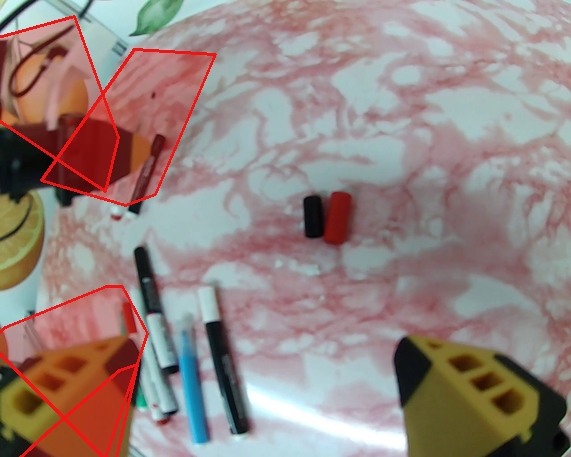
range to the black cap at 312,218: 22.3 centimetres.
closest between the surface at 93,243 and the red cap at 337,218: The red cap at 337,218.
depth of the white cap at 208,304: 24.4 centimetres.
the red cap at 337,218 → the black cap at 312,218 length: 2.0 centimetres.
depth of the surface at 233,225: 27.1 centimetres.
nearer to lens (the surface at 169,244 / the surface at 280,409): The surface at 280,409.
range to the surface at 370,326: 19.1 centimetres.
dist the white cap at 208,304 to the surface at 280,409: 10.9 centimetres.
